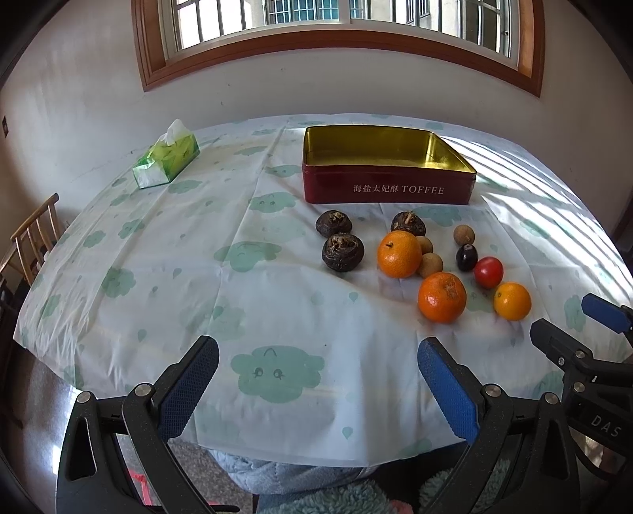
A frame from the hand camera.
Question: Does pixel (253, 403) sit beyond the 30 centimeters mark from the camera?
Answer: No

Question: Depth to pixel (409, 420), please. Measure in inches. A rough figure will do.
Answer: 5 inches

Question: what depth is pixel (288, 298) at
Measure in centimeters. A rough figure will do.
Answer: 20 centimeters

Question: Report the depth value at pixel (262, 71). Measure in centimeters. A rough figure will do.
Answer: 59 centimeters

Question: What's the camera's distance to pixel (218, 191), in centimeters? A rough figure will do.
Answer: 34 centimeters

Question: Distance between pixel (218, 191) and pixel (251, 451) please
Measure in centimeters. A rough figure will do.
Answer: 34 centimeters

